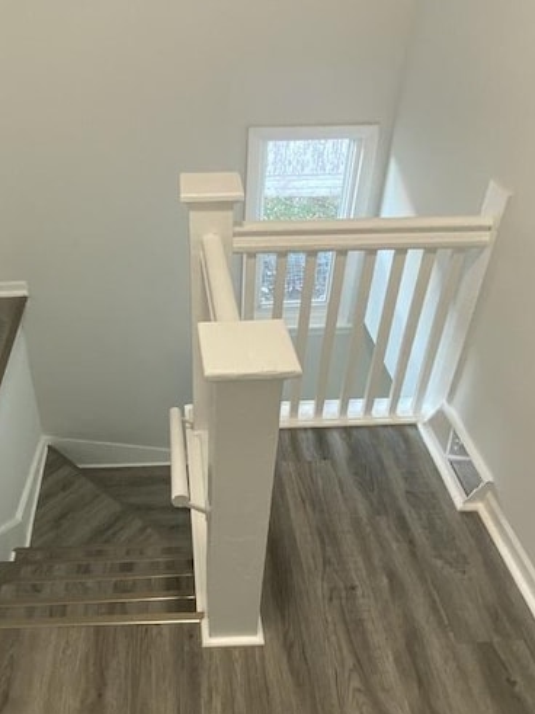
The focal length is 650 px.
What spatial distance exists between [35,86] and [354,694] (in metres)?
2.60

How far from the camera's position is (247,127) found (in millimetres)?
3020

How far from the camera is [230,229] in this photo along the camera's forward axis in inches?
72.4

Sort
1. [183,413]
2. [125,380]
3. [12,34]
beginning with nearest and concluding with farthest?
[183,413] → [12,34] → [125,380]

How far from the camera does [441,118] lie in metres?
2.57

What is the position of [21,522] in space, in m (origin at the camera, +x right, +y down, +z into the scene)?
(-1.26, 0.85, 3.16)

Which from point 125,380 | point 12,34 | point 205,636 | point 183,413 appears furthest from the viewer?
point 125,380

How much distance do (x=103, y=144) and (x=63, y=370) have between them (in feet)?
4.25

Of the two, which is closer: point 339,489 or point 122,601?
point 122,601

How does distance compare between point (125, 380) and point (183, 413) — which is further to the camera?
point (125, 380)

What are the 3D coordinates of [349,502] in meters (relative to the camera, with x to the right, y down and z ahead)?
(0.27, 0.49, 2.17)

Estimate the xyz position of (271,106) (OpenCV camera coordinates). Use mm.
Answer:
(4, -1100, 2979)

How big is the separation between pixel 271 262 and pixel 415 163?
105cm

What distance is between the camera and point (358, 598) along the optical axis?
1.85 metres

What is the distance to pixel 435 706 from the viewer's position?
5.27 ft

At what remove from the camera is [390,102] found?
10.0ft

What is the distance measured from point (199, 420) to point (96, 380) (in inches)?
77.0

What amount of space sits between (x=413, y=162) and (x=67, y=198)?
5.14ft

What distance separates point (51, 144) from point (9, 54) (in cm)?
39

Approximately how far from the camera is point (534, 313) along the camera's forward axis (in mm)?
1901

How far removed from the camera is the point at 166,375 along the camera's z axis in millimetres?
3786

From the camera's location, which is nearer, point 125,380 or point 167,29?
point 167,29

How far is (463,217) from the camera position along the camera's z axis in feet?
6.90
